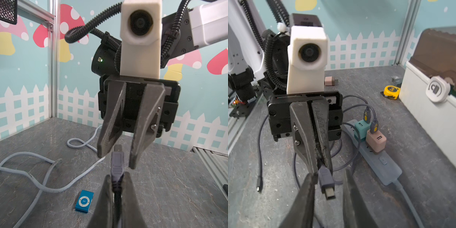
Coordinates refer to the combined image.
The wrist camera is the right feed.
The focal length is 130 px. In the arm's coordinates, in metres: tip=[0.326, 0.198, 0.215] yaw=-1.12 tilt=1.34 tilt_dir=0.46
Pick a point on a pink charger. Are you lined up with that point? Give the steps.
Pink charger: pixel (376, 141)
Spot straight below the gripper: (326, 183)
Gap right in the picture ~ 0.103 m
Gap up in the picture ~ 0.135 m
Picture right, in the arm's axes = (cos(yaw), sin(yaw)) = (cos(-1.12), sin(-1.12)) = (0.436, -0.900)
Picture up, in the arm's axes = (-sin(yaw), cos(yaw)) = (0.900, 0.436)
Move = gap right * picture right + gap up * picture up = 0.103 * (0.436, -0.900) + 0.135 * (0.900, 0.436) = (0.166, -0.034) m
Goal = tip + move = (0.326, 0.198) + (0.166, -0.034) = (0.492, 0.164) m
Length of the move = sqrt(0.166**2 + (-0.034)**2) = 0.169 m
Lined up (within 0.02 m)? 0.169 >= 0.02, so no
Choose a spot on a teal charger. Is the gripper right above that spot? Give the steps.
Teal charger: pixel (360, 128)
Spot straight below the gripper: (326, 183)
Gap right in the picture ~ 0.076 m
Gap up in the picture ~ 0.170 m
Picture right, in the arm's axes = (cos(yaw), sin(yaw)) = (cos(-1.12), sin(-1.12)) = (0.436, -0.900)
Picture up, in the arm's axes = (-sin(yaw), cos(yaw)) = (0.900, 0.436)
Move = gap right * picture right + gap up * picture up = 0.076 * (0.436, -0.900) + 0.170 * (0.900, 0.436) = (0.186, 0.006) m
Goal = tip + move = (0.326, 0.198) + (0.186, 0.006) = (0.512, 0.204) m
Length of the move = sqrt(0.186**2 + 0.006**2) = 0.186 m
Lined up (within 0.02 m)? 0.186 >= 0.02, so no
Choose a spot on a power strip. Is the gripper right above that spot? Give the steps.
Power strip: pixel (379, 159)
Spot straight below the gripper: (326, 183)
Gap right in the picture ~ 0.114 m
Gap up in the picture ~ 0.119 m
Picture right, in the arm's axes = (cos(yaw), sin(yaw)) = (cos(-1.12), sin(-1.12)) = (0.436, -0.900)
Picture up, in the arm's axes = (-sin(yaw), cos(yaw)) = (0.900, 0.436)
Move = gap right * picture right + gap up * picture up = 0.114 * (0.436, -0.900) + 0.119 * (0.900, 0.436) = (0.157, -0.051) m
Goal = tip + move = (0.326, 0.198) + (0.157, -0.051) = (0.483, 0.147) m
Length of the move = sqrt(0.157**2 + (-0.051)**2) = 0.165 m
Lined up (within 0.02 m)? 0.165 >= 0.02, so no
